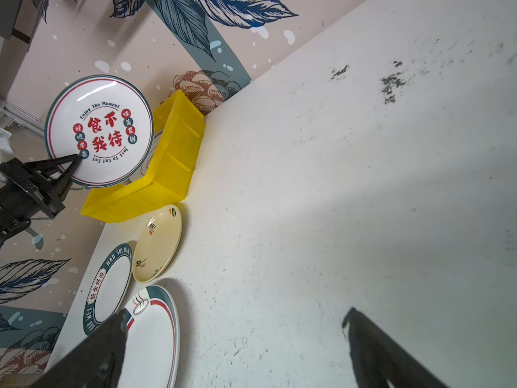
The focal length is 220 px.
**How much left-right adjustment before the fingers are lined up with the cream round plate located at (x=156, y=245)?
[A] left by 17 centimeters [B] right by 17 centimeters**
[A] left by 17 centimeters

**How much does the wrist need to advance for the fingertips to be even with the cream round plate located at (x=156, y=245)?
[A] 31 centimeters [B] 65 centimeters**
[A] 31 centimeters

